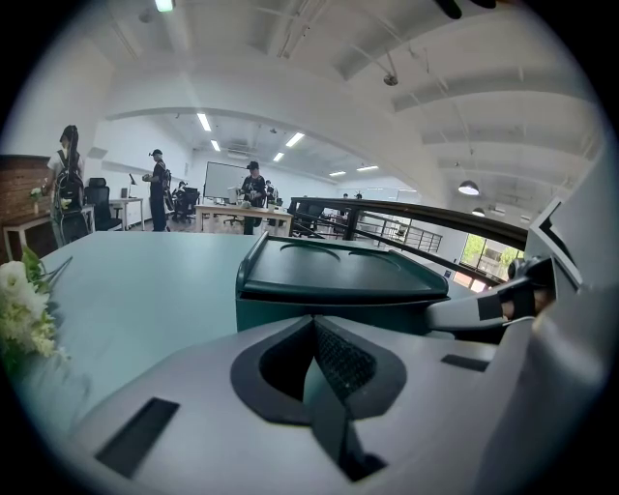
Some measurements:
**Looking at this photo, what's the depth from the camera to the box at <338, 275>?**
14.5 centimeters

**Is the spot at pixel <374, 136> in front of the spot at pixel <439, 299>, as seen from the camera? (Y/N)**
N

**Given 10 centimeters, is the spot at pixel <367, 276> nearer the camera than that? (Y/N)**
N

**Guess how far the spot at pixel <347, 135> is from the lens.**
223.6 centimeters

